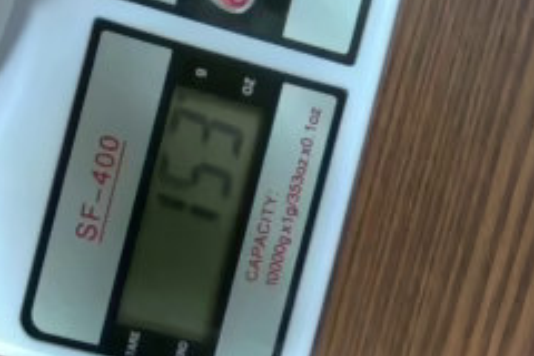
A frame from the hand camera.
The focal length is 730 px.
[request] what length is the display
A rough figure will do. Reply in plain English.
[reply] I make the display about 51 millimetres.
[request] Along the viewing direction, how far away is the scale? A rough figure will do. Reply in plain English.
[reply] Roughly 151 millimetres.
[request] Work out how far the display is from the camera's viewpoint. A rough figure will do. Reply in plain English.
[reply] I'd estimate 154 millimetres.
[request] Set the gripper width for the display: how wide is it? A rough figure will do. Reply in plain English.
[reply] My estimate is 20 millimetres.
